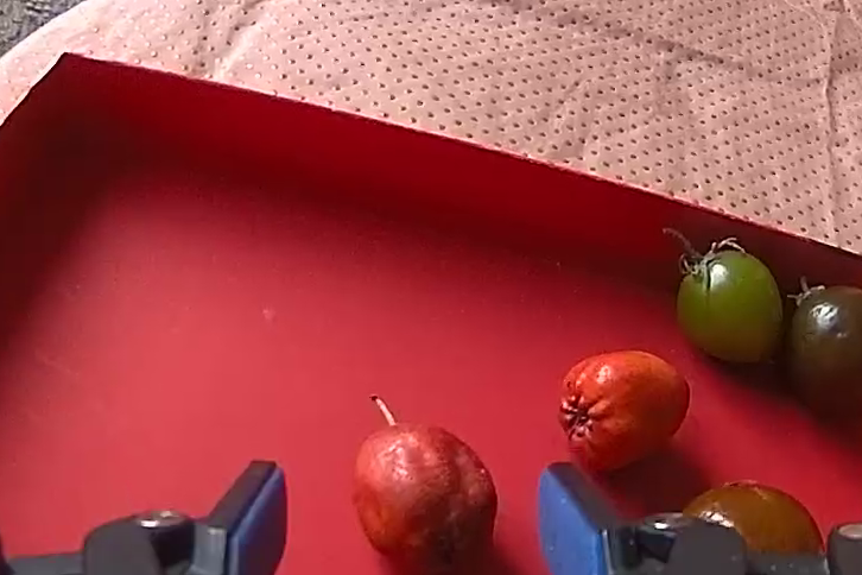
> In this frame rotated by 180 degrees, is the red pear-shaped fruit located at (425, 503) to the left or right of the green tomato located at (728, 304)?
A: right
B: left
A
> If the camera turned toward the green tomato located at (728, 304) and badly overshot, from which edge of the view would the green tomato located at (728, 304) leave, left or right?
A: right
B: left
B
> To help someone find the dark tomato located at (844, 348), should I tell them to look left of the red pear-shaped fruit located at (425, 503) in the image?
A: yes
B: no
B
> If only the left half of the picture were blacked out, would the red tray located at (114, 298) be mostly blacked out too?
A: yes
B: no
A
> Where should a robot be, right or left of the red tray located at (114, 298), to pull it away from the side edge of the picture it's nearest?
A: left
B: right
B
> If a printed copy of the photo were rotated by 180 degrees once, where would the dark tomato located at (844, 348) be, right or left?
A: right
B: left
B
